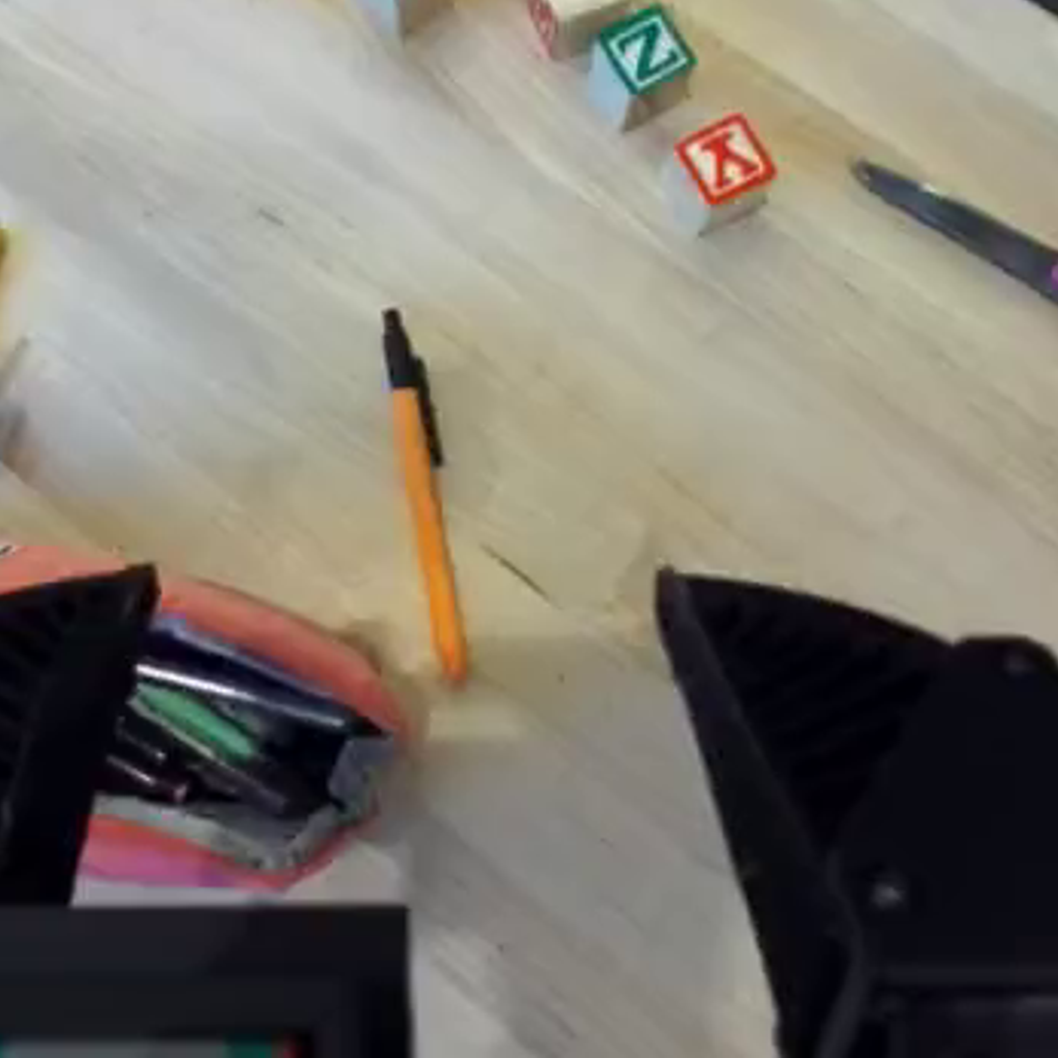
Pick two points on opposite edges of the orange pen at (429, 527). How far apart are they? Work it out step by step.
Physical span ≈ 14.4 cm
Edges: (400, 317), (452, 682)
Apparent span = √((452 - 400)² + (682 - 317)²) = 369 px
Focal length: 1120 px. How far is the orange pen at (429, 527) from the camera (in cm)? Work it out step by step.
Distance = focal length × physical span / apparent span = 1120 × 14.4 / 369 = 43.7 cm
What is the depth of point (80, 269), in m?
0.46
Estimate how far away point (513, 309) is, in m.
0.45
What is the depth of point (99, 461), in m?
0.45
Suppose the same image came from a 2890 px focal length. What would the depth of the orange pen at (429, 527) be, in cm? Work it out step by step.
Distance = focal length × physical span / apparent span = 2890 × 14.4 / 369 = 112.8 cm
